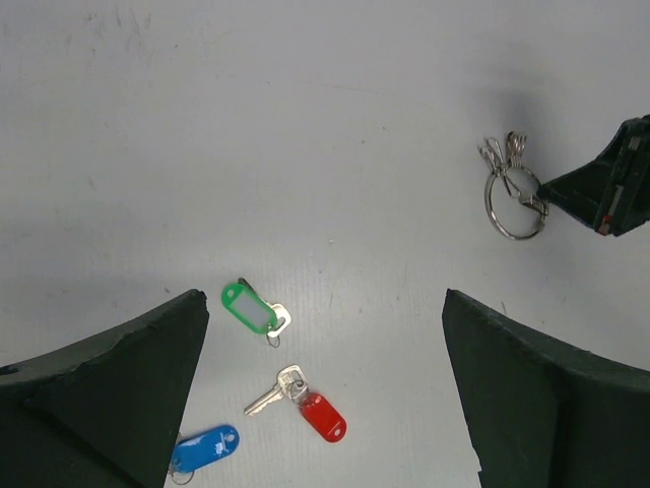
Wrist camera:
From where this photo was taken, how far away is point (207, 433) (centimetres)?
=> 28.6 centimetres
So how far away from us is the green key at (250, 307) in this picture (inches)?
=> 12.0 inches
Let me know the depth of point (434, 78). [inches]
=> 15.7 inches
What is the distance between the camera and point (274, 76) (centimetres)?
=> 33.4 centimetres
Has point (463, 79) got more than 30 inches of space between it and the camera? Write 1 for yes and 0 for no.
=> 0
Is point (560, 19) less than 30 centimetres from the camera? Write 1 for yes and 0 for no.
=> 0
